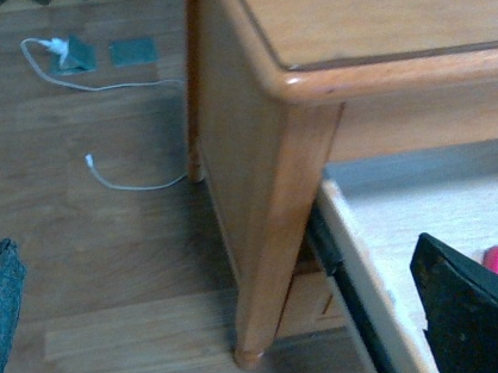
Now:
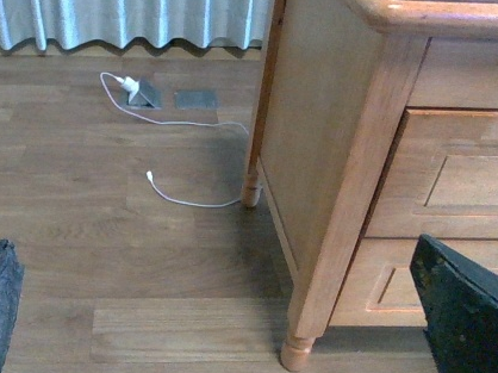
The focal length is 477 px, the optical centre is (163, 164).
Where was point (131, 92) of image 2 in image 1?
[61, 55]
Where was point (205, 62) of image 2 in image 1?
[140, 0]
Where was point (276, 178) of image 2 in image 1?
[214, 172]
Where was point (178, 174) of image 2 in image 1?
[119, 152]
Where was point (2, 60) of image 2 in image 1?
out of view
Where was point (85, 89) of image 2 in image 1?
[11, 57]
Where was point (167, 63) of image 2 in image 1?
[98, 8]
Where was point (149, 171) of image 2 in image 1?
[88, 153]
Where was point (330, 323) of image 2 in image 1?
[277, 336]
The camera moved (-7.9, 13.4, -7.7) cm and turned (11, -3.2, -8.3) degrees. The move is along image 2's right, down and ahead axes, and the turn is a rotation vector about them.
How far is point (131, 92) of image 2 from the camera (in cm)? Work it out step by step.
Match in image 1: (61, 55)
Lens distortion: small
Corrected for the turn = (61, 55) rotated by (-11, 3.2, 8.3) degrees = (101, 138)
Disparity in y = 138 − 92 = 46 px
Pixels from centre = 138 − 164 = -26 px
Depth = (focal length × move down − pixels from centre × move ahead) ÷ disparity = (477 × 13.4 − (-26) × (-7.7)) ÷ 46 = (6391.8 − 200.2) ÷ 46 = 6191.6 ÷ 46 = 134.6 cm
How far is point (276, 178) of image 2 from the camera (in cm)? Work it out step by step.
Match in image 1: (214, 172)
Lens distortion: small
Corrected for the turn = (214, 172) rotated by (-11, 3.2, 8.3) degrees = (234, 275)
Disparity in y = 275 − 178 = 97 px
Pixels from centre = 275 − 164 = 111 px
Depth = (focal length × move down − pixels from centre × move ahead) ÷ disparity = (477 × 13.4 − 111 × (-7.7)) ÷ 97 = (6391.8 − (-854.7)) ÷ 97 = 7246.5 ÷ 97 = 74.7 cm
